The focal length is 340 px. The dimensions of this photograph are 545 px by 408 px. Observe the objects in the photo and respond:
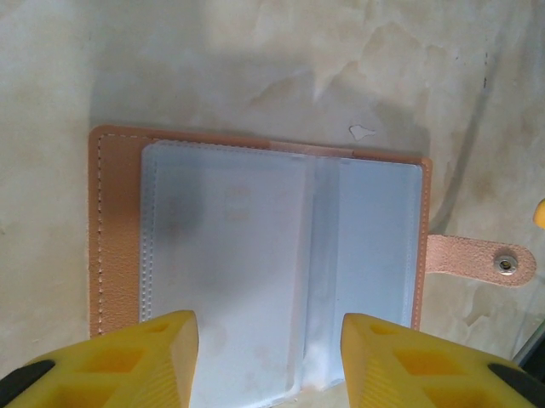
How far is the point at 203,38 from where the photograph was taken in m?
0.11

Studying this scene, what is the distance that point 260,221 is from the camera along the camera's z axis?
116 millimetres

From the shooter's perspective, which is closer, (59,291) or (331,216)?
(59,291)

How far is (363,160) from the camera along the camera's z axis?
14.4 cm

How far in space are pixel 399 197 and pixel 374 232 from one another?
0.02m

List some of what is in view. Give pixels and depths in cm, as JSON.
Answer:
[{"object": "small metal snap", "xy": [507, 264], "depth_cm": 16.8}, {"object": "closing strap", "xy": [481, 261], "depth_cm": 17.3}]

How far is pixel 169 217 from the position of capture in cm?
10.1

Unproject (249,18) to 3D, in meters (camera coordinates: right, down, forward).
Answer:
(-0.006, -0.067, 0.118)

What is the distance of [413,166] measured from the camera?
16.2 cm

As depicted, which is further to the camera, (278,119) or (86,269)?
(278,119)

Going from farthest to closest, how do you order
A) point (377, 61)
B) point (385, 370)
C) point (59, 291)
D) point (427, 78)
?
point (427, 78) → point (377, 61) → point (59, 291) → point (385, 370)

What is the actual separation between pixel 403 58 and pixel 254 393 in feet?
0.54

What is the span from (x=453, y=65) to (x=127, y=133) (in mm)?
179

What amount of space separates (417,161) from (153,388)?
0.509ft

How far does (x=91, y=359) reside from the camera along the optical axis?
6.8 centimetres

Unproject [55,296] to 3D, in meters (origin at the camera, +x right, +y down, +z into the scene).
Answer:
(-0.060, 0.025, 0.094)

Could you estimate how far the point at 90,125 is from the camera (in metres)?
0.10

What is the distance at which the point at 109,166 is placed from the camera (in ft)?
0.31
